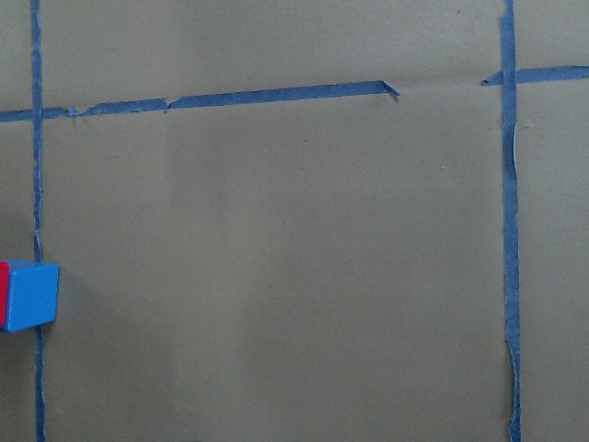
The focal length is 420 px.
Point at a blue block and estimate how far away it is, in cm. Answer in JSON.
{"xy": [31, 294], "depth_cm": 34.7}
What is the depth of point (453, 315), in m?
0.316
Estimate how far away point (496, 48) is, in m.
0.311
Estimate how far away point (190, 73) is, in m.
0.355
